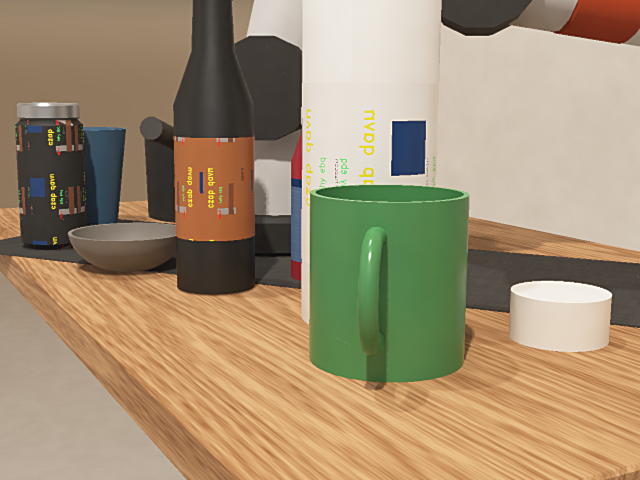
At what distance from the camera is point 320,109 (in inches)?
21.36

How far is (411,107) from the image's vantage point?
0.535 meters

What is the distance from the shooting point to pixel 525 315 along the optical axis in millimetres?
528

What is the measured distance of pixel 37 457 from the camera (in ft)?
7.723

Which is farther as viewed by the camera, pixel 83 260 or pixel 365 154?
pixel 83 260

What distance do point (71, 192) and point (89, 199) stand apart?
6.8 cm

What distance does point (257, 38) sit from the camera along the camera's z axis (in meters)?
0.777

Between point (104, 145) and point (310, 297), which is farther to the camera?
point (104, 145)

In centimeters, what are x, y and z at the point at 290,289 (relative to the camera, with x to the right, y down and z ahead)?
(-2.3, 3.8, 67.5)

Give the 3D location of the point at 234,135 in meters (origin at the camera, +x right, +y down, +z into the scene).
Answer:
(-0.062, -0.076, 0.638)

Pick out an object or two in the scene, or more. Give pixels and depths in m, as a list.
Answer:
- cylinder [560,316]: 0.515 m
- mug [405,281]: 0.452 m

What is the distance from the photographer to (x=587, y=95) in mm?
1114

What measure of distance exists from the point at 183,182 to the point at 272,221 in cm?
16.1

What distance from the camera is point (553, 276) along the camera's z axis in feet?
2.374

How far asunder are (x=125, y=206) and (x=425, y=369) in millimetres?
759

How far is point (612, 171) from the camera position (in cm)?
108.7

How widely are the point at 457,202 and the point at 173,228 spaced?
1.236 feet

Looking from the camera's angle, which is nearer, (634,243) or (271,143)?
(271,143)
